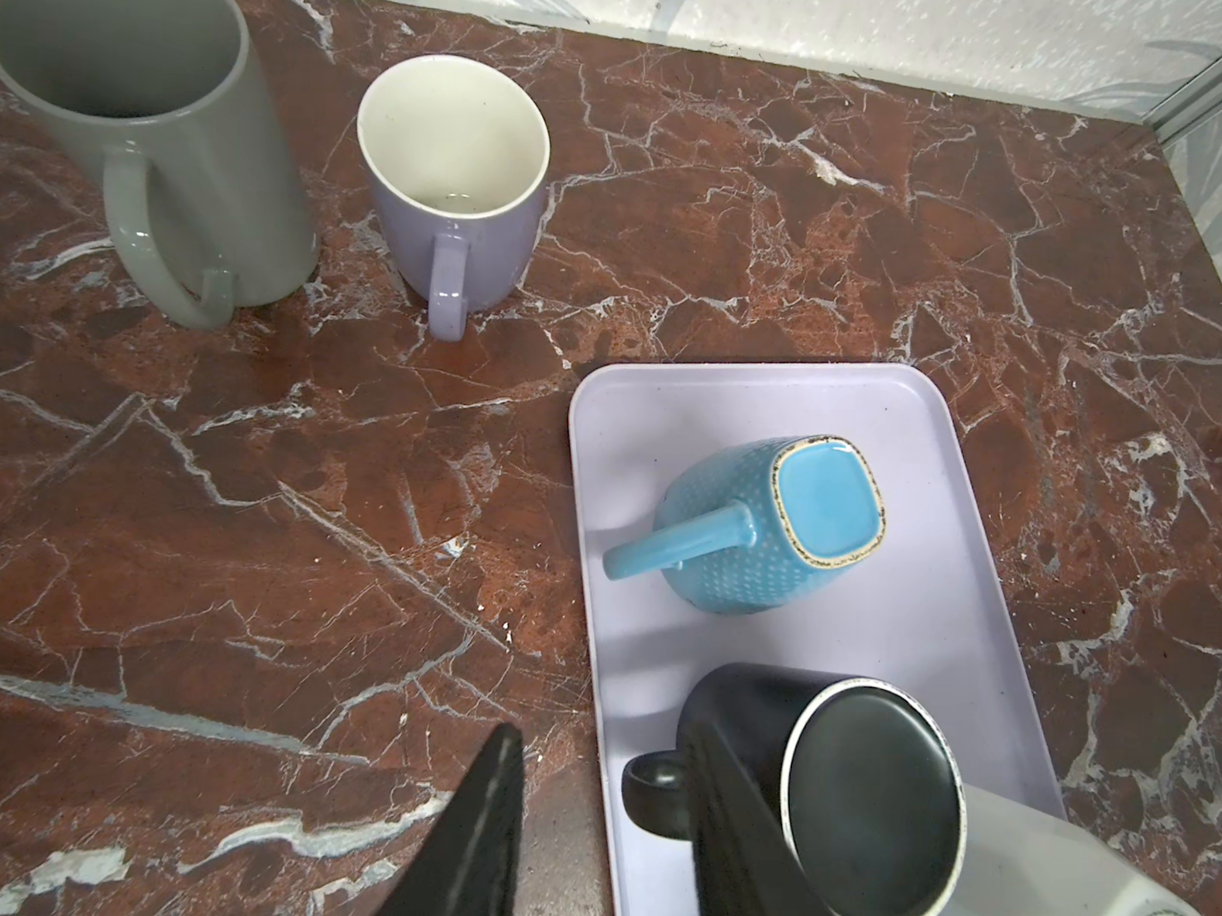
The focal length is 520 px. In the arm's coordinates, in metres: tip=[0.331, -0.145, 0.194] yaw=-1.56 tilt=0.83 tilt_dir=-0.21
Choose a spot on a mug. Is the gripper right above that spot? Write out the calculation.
Mug: at (135, 75)
Going straight down, the gripper lands at: (512, 689)
Gap right in the image ≈ -0.185 m
Gap up in the image ≈ 0.242 m
Image right, in the arm's axes = (cos(yaw), sin(yaw)) = (cos(-1.56), sin(-1.56)) = (0.011, -1.000)
Image up, in the arm's axes = (-sin(yaw), cos(yaw)) = (1.000, 0.011)
Move = gap right * image right + gap up * image up = -0.185 * (0.011, -1.000) + 0.242 * (1.000, 0.011) = (0.240, 0.188) m
Goal = tip + move = (0.331, -0.145) + (0.240, 0.188) = (0.571, 0.043) m
Distance to move = sqrt(0.240^2 + 0.188^2) = 0.305 m
Lined up (within 0.02 m)? 0.305 >= 0.02, so no
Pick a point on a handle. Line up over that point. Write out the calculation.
Handle: at (719, 530)
Going straight down, the gripper lands at: (512, 689)
Gap right in the image ≈ 0.075 m
Gap up in the image ≈ 0.062 m
Image right, in the arm's axes = (cos(yaw), sin(yaw)) = (cos(-1.56), sin(-1.56)) = (0.011, -1.000)
Image up, in the arm's axes = (-sin(yaw), cos(yaw)) = (1.000, 0.011)
Move = gap right * image right + gap up * image up = 0.075 * (0.011, -1.000) + 0.062 * (1.000, 0.011) = (0.063, -0.074) m
Goal = tip + move = (0.331, -0.145) + (0.063, -0.074) = (0.394, -0.219) m
Distance to move = sqrt(0.063^2 + (-0.074)^2) = 0.097 m
Lined up already (within 0.02 m)? 0.097 >= 0.02, so no
